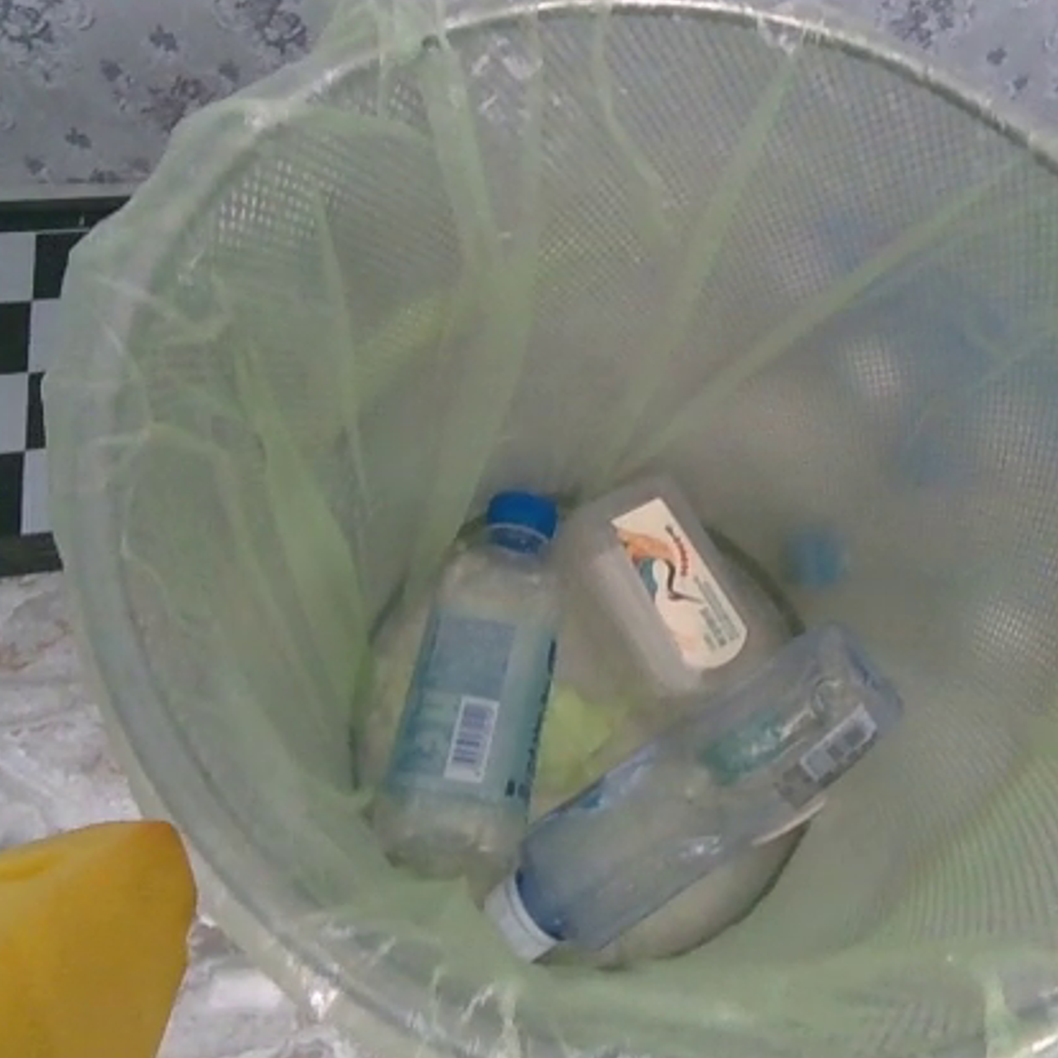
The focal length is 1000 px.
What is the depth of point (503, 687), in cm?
40.1
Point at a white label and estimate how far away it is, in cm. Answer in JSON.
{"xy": [697, 613], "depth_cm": 42.7}
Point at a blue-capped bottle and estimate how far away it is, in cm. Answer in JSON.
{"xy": [452, 796], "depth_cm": 37.9}
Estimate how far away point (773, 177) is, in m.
0.310
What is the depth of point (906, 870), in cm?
31.6
